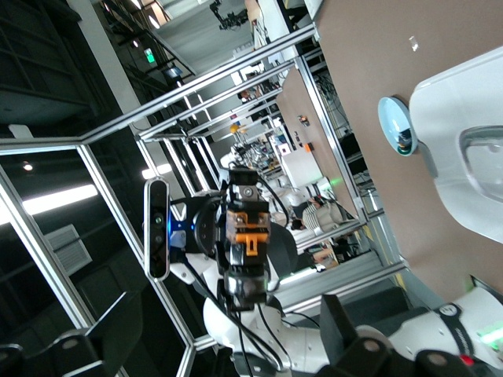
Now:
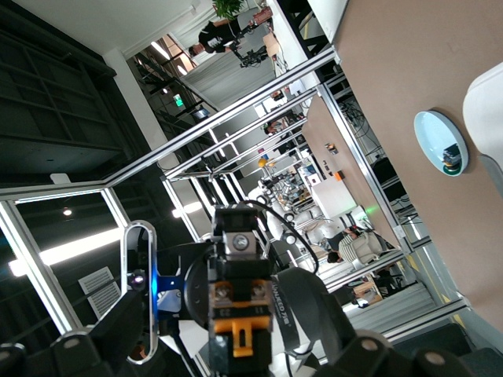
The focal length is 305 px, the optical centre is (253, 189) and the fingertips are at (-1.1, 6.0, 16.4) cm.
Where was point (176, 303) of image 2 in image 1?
[181, 241]
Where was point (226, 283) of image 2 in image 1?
[243, 213]
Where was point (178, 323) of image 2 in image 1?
[185, 255]
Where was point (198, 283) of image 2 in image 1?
[205, 224]
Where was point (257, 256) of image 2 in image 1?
[261, 199]
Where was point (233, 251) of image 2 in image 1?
[243, 197]
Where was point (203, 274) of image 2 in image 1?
[210, 217]
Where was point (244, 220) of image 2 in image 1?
[249, 178]
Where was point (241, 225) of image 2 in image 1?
[246, 181]
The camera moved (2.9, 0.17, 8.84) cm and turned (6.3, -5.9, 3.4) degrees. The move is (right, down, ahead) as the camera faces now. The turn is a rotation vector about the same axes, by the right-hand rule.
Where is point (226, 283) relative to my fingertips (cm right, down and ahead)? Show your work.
Match in image 1: (243, 213)
Lens distortion: small
Corrected for the turn = (243, 213) rotated by (-6.3, 5.9, -3.4) degrees = (277, 247)
Disparity in x = 277 - 226 = 51 px
Pixels from centre = 277 - 253 = 24 px
Depth = (focal length × move right - pixels from centre × move ahead) / disparity = (305 × 2.9 - 24 × 8.84) / 51 = (884.5 - 212.16) / 51 = 672.34 / 51 = 13.2 cm
Right of the camera = (x - centre x) × depth / focal length = (226 - 253) × 13.2 / 305 = -1.2 cm
Down from the camera = (y - centre y) × depth / focal length = (283 - 189) × 13.2 / 305 = 4.1 cm
Offset = (right, down, depth) - fingertips = (-1.2, 4.1, 13.2) - (-1.1, 6.0, 16.4) = (-0.1, -1.9, -3.2) cm
Between the fingers? no
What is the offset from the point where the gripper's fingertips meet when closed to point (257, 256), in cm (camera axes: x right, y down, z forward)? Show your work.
Match in image 1: (261, 199)
Lens distortion: small
Corrected for the turn = (261, 199) rotated by (-6.3, 5.9, -3.4) degrees = (294, 232)
Disparity in x = 294 - 257 = 37 px
Pixels from centre = 294 - 253 = 41 px
Depth = (focal length × move right - pixels from centre × move ahead) / disparity = (305 × 2.9 - 41 × 8.84) / 37 = (884.5 - 362.44) / 37 = 522.06 / 37 = 14.1 cm
Right of the camera = (x - centre x) × depth / focal length = (257 - 253) × 14.1 / 305 = 0.2 cm
Down from the camera = (y - centre y) × depth / focal length = (256 - 189) × 14.1 / 305 = 3.1 cm
Offset = (right, down, depth) - fingertips = (0.2, 3.1, 14.1) - (-1.1, 6.0, 16.4) = (1.3, -2.9, -2.3) cm
Between the fingers? no
